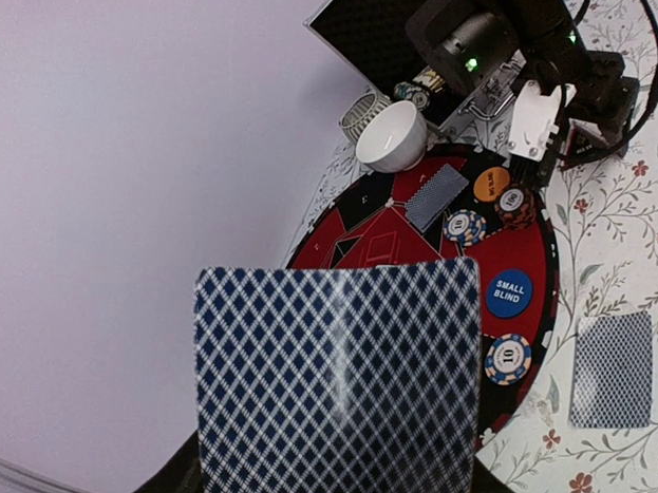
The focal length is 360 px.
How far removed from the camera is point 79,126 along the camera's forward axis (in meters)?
0.472

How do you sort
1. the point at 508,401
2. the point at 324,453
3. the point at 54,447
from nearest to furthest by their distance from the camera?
the point at 324,453, the point at 508,401, the point at 54,447

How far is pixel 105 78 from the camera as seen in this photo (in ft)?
1.613

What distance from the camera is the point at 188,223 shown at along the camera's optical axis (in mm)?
582

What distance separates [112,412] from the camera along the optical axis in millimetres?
486

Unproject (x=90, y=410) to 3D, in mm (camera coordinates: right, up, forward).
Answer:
(-394, -273, 464)

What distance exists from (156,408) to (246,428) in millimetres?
598

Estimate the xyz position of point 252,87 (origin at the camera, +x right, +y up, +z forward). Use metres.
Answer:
(-0.150, 0.315, 0.655)

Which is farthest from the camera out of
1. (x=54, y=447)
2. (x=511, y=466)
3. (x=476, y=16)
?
(x=54, y=447)

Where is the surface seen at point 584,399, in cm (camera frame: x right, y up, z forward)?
(19.5, -11.7, 21.0)

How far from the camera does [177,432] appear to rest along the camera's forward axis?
549mm

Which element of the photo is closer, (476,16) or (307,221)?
(476,16)

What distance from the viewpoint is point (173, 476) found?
58 millimetres

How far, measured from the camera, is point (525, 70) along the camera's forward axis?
28.1 cm

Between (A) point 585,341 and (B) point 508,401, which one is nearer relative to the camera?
(A) point 585,341

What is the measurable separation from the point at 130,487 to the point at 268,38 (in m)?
0.931

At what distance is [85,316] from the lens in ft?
1.559

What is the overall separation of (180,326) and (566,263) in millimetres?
563

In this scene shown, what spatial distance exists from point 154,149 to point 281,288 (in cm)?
58.6

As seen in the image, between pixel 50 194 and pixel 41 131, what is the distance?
109mm

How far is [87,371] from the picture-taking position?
1.540ft

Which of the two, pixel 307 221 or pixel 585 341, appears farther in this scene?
pixel 307 221

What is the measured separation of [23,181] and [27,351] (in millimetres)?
269
